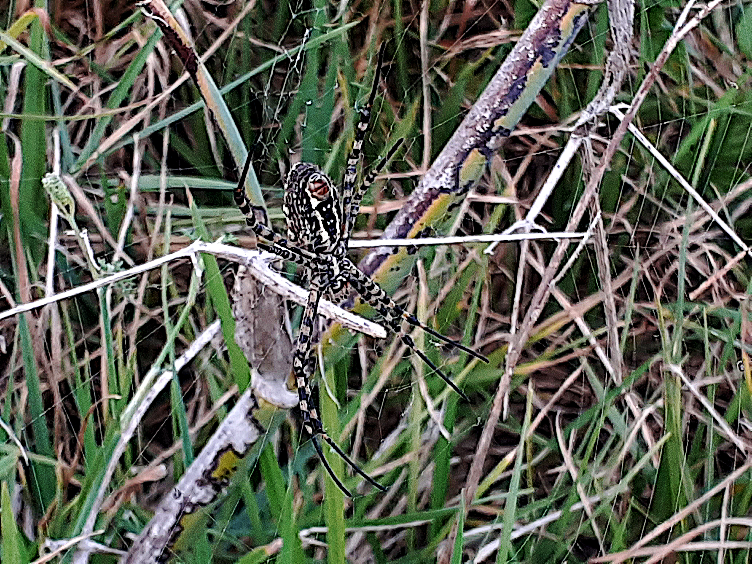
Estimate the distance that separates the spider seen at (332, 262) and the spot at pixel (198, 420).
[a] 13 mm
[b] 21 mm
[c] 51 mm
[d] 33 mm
[c]
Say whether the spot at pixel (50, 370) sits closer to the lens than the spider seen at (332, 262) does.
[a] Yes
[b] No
[b]
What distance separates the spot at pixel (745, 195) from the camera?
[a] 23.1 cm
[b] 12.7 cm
[a]
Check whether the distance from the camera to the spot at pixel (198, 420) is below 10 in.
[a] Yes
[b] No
[a]
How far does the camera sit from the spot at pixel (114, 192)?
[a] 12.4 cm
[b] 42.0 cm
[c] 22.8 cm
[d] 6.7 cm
[c]
